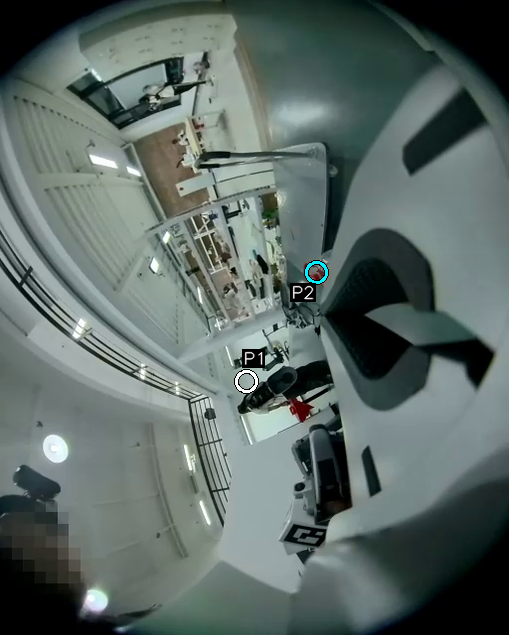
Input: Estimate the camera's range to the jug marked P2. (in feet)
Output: 2.6ft
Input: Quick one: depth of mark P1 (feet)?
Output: 19.2ft
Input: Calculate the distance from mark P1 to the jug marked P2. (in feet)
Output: 19.2ft
